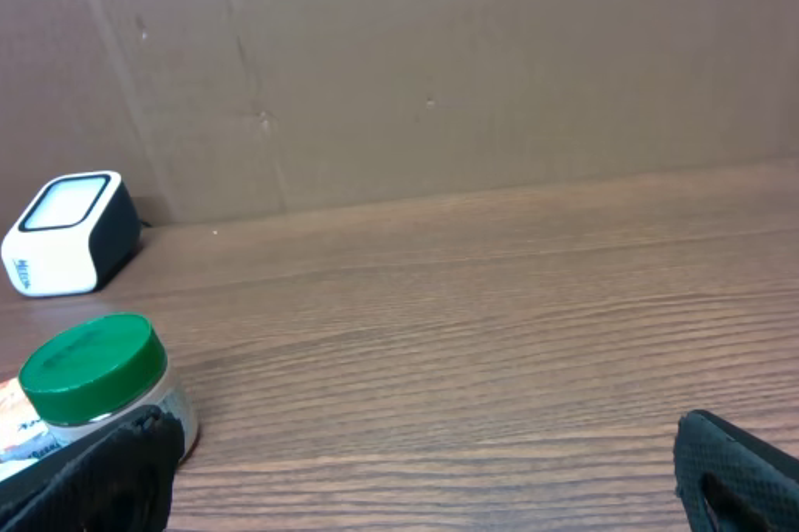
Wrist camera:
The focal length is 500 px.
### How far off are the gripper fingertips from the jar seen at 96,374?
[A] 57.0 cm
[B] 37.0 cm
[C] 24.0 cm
C

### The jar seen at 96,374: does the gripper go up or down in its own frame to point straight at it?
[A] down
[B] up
A

